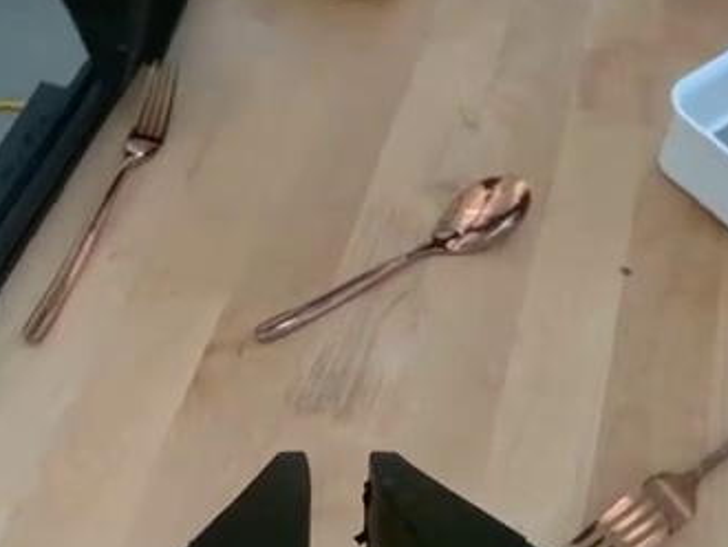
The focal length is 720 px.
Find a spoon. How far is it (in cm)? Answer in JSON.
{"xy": [484, 212], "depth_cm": 37.2}
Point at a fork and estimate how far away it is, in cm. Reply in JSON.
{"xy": [159, 73], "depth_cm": 43.1}
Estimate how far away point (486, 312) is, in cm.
35.9
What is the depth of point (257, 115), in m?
0.419
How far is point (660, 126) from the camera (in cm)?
41.3
